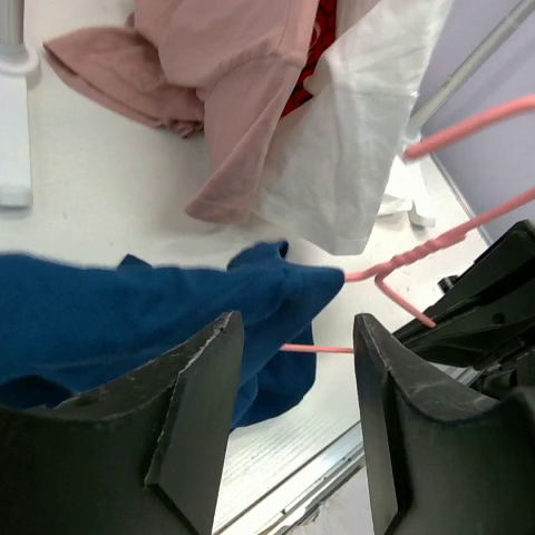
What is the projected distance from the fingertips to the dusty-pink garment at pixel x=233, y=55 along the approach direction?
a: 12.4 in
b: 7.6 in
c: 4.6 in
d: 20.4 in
a
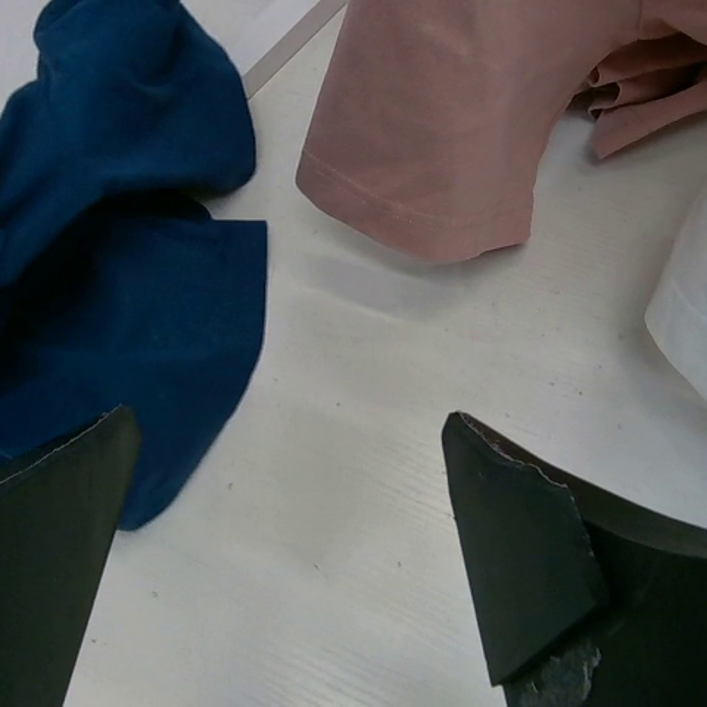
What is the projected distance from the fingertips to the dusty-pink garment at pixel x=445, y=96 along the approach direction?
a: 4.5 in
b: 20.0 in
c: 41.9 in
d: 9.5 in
a
